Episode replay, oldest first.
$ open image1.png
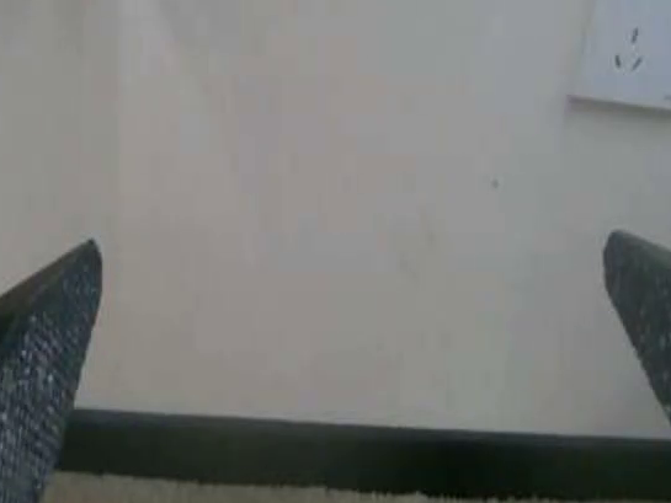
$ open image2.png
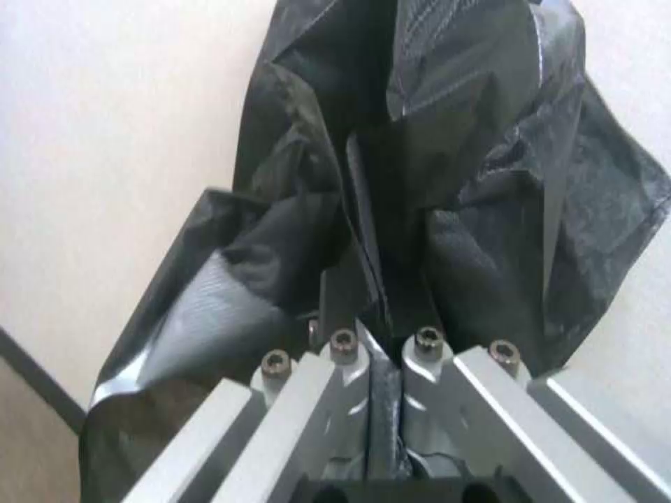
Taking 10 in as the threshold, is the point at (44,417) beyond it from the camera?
yes
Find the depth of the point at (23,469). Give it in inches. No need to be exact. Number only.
23
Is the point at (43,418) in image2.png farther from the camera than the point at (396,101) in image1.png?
yes
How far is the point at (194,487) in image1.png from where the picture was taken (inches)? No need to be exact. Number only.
22
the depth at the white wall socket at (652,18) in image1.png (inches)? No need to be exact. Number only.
16
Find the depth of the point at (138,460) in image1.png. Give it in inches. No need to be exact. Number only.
22
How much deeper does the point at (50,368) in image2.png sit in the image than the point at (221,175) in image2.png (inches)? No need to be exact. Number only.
13
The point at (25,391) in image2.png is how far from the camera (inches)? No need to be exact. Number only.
26
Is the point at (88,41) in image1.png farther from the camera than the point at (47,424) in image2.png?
no
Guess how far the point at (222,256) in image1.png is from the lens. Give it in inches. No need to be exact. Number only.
19
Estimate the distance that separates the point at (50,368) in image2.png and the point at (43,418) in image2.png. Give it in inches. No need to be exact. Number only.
3
